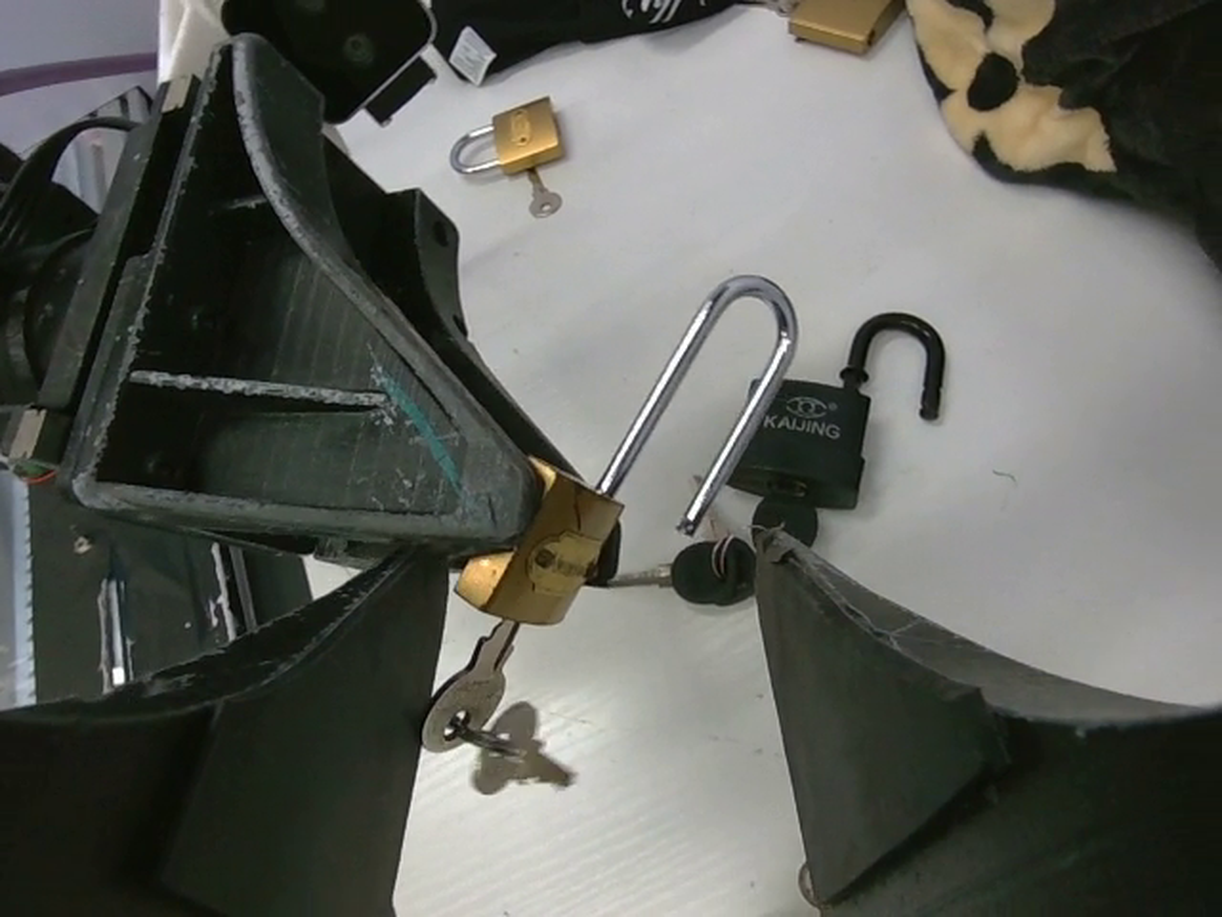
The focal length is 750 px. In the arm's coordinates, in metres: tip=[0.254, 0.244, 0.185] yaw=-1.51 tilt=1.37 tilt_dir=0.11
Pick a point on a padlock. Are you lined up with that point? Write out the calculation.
Padlock: pixel (527, 583)
Where the gripper would land if lowered straight down: (601, 545)
Offset right in the image: about -0.006 m
Offset up in the image: about -0.015 m
Image right, in the arm's axes = (cos(yaw), sin(yaw)) = (cos(-1.51), sin(-1.51)) = (0.061, -0.998)
Image up, in the arm's axes = (-sin(yaw), cos(yaw)) = (0.998, 0.061)
Move = offset right * image right + offset up * image up = -0.006 * (0.061, -0.998) + (-0.015) * (0.998, 0.061) = (-0.015, 0.005) m
New position = tip + move = (0.254, 0.244) + (-0.015, 0.005) = (0.239, 0.249) m
Length of the move = sqrt((-0.015)^2 + 0.005^2) = 0.016 m
Lined up (within 0.02 m)? 0.016 < 0.02, so yes
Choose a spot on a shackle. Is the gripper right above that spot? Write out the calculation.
Shackle: pixel (854, 377)
Where the gripper would land if lowered straight down: (601, 545)
Offset right in the image: about 0.075 m
Offset up in the image: about 0.131 m
Image right, in the arm's axes = (cos(yaw), sin(yaw)) = (cos(-1.51), sin(-1.51)) = (0.061, -0.998)
Image up, in the arm's axes = (-sin(yaw), cos(yaw)) = (0.998, 0.061)
Move = offset right * image right + offset up * image up = 0.075 * (0.061, -0.998) + 0.131 * (0.998, 0.061) = (0.135, -0.067) m
New position = tip + move = (0.254, 0.244) + (0.135, -0.067) = (0.389, 0.177) m
Length of the move = sqrt(0.135^2 + (-0.067)^2) = 0.151 m
Lined up (within 0.02 m)? 0.151 >= 0.02, so no
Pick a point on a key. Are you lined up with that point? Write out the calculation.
Key: pixel (464, 702)
Where the gripper would land if lowered straight down: (601, 545)
Offset right in the image: about -0.025 m
Offset up in the image: about -0.031 m
Image right, in the arm's axes = (cos(yaw), sin(yaw)) = (cos(-1.51), sin(-1.51)) = (0.061, -0.998)
Image up, in the arm's axes = (-sin(yaw), cos(yaw)) = (0.998, 0.061)
Move = offset right * image right + offset up * image up = -0.025 * (0.061, -0.998) + (-0.031) * (0.998, 0.061) = (-0.032, 0.023) m
New position = tip + move = (0.254, 0.244) + (-0.032, 0.023) = (0.222, 0.267) m
Length of the move = sqrt((-0.032)^2 + 0.023^2) = 0.039 m
Lined up (within 0.02 m)? 0.039 >= 0.02, so no
